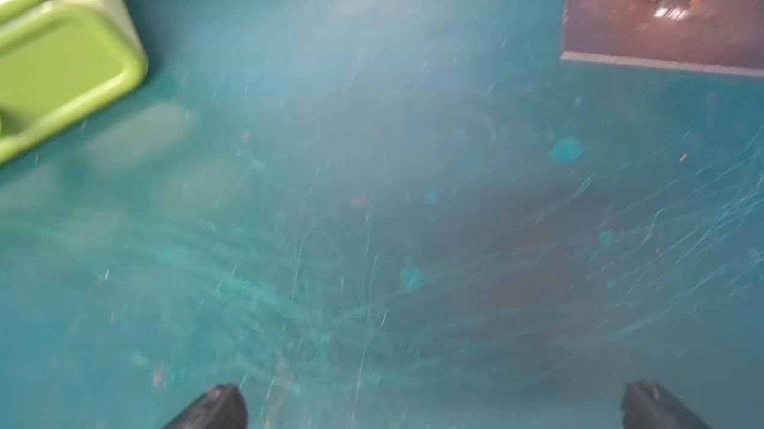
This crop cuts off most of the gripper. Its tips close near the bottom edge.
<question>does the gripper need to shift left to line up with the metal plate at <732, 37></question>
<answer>no</answer>
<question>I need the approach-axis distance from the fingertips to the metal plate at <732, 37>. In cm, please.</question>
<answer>About 22.8 cm.</answer>
